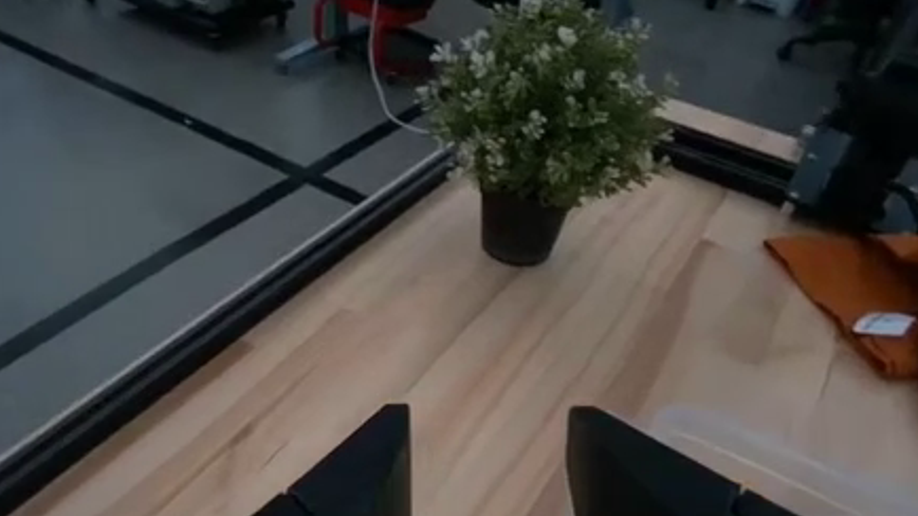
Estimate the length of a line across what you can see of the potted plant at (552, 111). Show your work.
Real span ≈ 15.3 cm
Opposite edges: (509, 7), (589, 198)
Span in the image = √((589 - 509)² + (198 - 7)²) = 207 px
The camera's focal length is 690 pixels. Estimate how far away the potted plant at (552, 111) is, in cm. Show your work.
Distance from the camera = focal length · real span / span in the image = 690 · 15.3 / 207 = 51.0 cm
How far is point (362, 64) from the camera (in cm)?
308.7
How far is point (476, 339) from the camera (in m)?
0.544
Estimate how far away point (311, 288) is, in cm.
57.4
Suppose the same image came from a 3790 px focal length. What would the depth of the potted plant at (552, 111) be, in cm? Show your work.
Distance from the camera = focal length · real span / span in the image = 3790 · 15.3 / 207 = 280.1 cm
